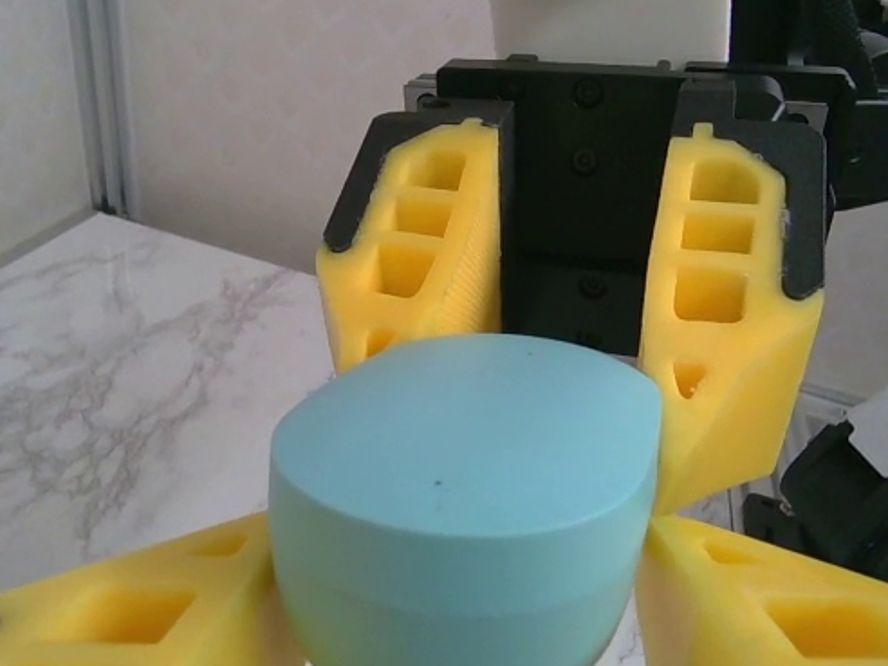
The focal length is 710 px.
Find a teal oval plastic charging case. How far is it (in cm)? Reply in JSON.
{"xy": [466, 479], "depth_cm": 6.8}
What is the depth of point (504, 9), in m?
0.155
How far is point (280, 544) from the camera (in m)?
0.071
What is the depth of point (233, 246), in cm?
87.1
